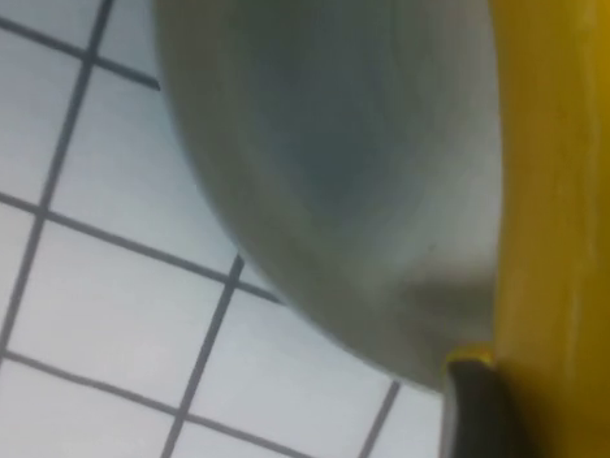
### depth of the spot at pixel [247, 220]
Report lengths in m.
0.182

### The spot at pixel [252, 397] is it farther from camera than the spot at pixel [299, 29]? Write 1 for yes and 0 for no.
1

### The spot at pixel [399, 336] closer than 0.4 metres to the lens? Write 1 for yes and 0 for no.
1

### Depth-wise, which is further back, the spot at pixel [81, 394] or the spot at pixel [346, 38]?
spot at pixel [81, 394]

### How far into the scene is the grey plate @ [334, 141], counting from the camera? Report lengths in m.
0.189

### How far from the camera would you say the spot at pixel [200, 3] is? Report lengths in m.
0.179

